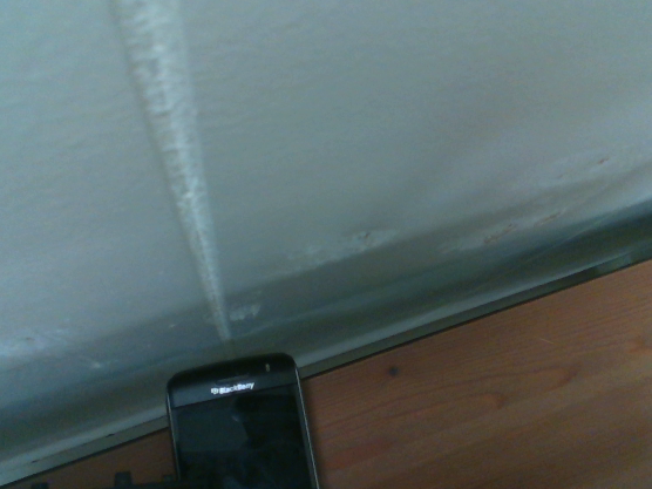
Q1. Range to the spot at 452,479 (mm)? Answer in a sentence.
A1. Seen from the camera, the spot at 452,479 lies at a depth of 333mm.

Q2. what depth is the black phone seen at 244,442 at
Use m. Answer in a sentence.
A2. The black phone seen at 244,442 is at a depth of 0.303m.

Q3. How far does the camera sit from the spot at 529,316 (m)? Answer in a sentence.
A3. The distance from the camera to the spot at 529,316 is 0.356m.

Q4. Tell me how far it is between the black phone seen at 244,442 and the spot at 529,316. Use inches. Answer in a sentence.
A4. Between the black phone seen at 244,442 and the spot at 529,316, the distance is 6.0in.

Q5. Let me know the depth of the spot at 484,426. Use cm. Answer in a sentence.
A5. Looking through the camera, the spot at 484,426 is about 34.0cm away.

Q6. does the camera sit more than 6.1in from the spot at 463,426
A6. yes

